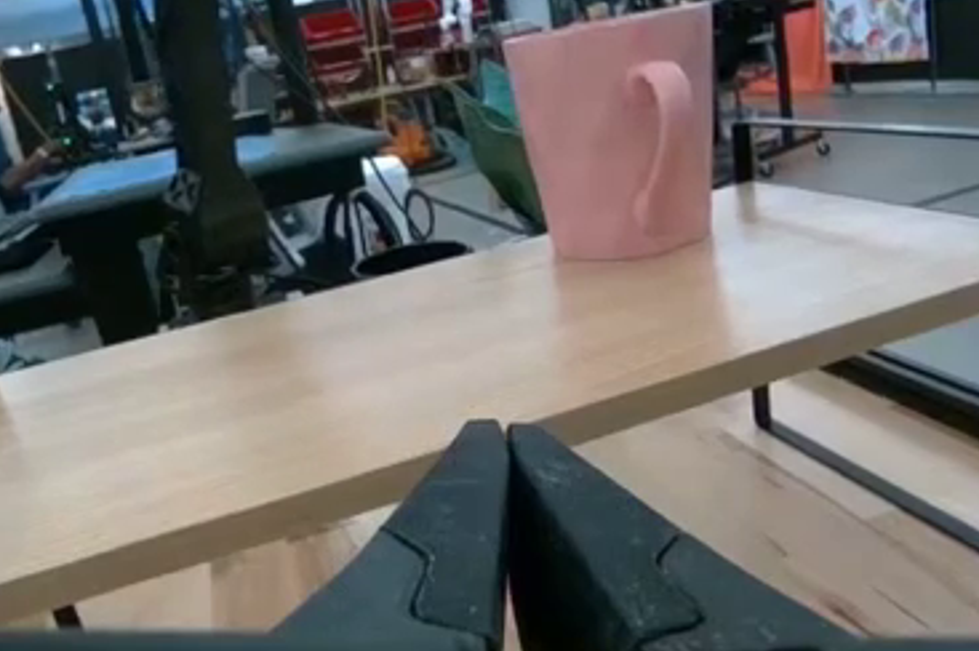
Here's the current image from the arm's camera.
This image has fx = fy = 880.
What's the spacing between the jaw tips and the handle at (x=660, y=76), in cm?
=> My estimate: 29.1 cm.
